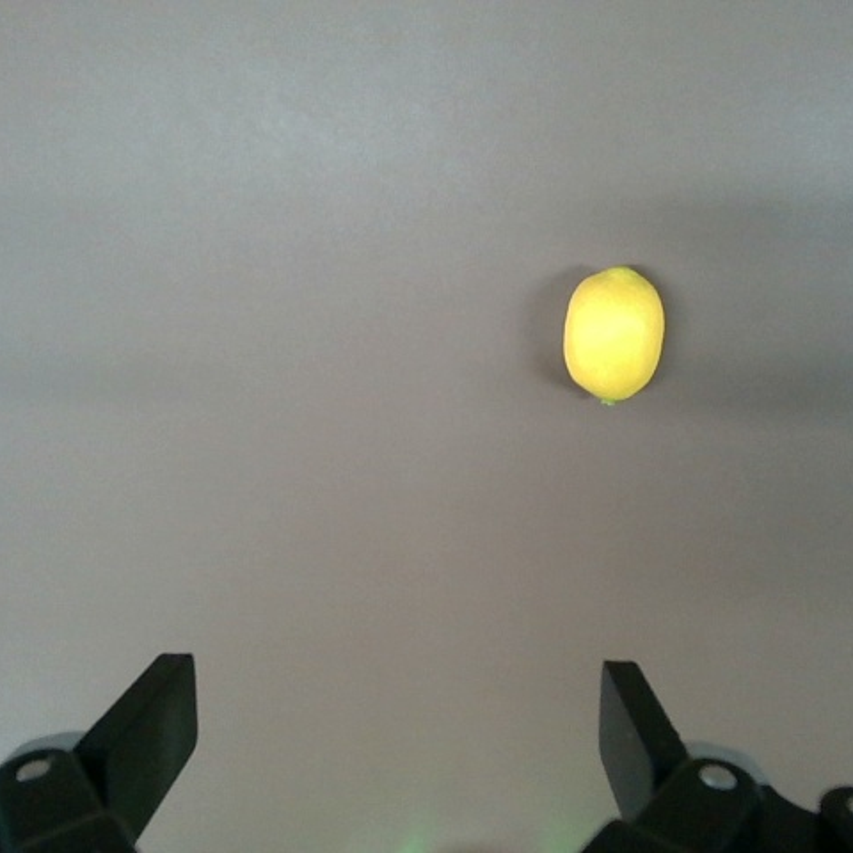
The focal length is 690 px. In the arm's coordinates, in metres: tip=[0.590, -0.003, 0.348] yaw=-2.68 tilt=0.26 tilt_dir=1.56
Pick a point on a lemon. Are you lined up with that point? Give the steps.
Lemon: pixel (617, 320)
Going straight down, the gripper lands at: (487, 364)
Offset right in the picture ≈ 0.082 m
Offset up in the picture ≈ 0.042 m
Picture right, in the arm's axes = (cos(yaw), sin(yaw)) = (cos(-2.68), sin(-2.68)) = (-0.895, -0.445)
Picture up, in the arm's axes = (-sin(yaw), cos(yaw)) = (0.445, -0.895)
Move = offset right · picture right + offset up · picture up = 0.082 · (-0.895, -0.445) + 0.042 · (0.445, -0.895) = (-0.055, -0.074) m
New position = tip + move = (0.590, -0.003) + (-0.055, -0.074) = (0.535, -0.077) m
Length of the move = √((-0.055)² + (-0.074)²) = 0.092 m
Lined up (within 0.02 m)? 0.092 ≥ 0.02, so no
